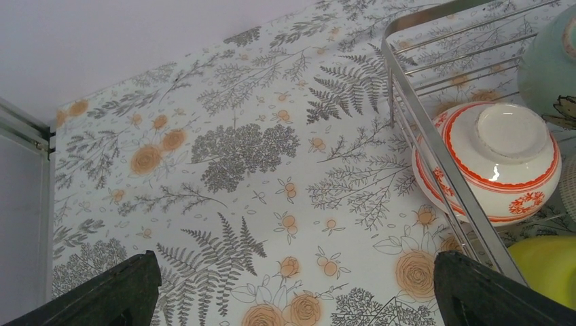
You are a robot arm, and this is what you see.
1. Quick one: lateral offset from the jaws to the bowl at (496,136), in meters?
right 0.151 m
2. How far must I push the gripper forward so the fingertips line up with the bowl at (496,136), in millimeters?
134 mm
